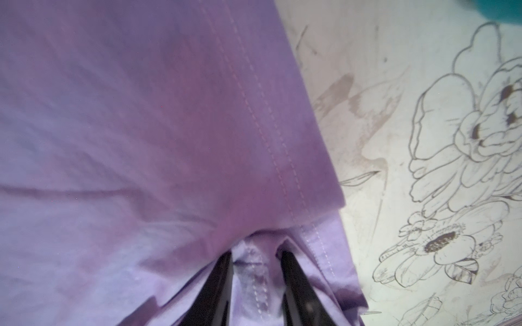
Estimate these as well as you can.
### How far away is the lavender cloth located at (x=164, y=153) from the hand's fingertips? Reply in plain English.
About 6.9 centimetres.

